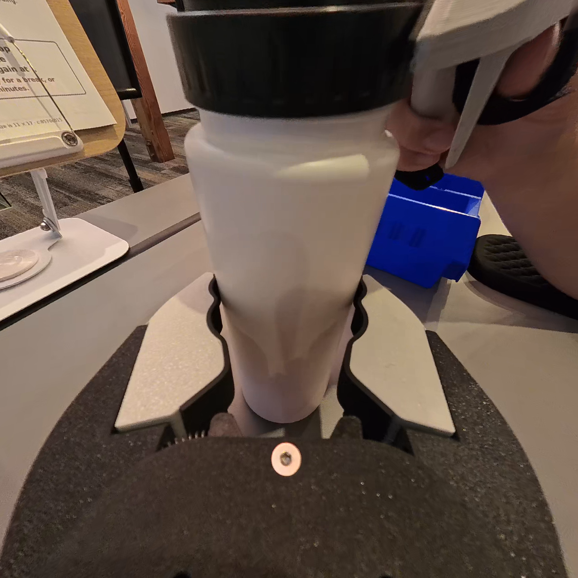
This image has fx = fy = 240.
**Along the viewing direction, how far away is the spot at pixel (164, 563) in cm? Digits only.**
3.7

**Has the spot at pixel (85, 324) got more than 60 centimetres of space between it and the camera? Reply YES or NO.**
NO

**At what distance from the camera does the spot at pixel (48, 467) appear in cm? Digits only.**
5.1

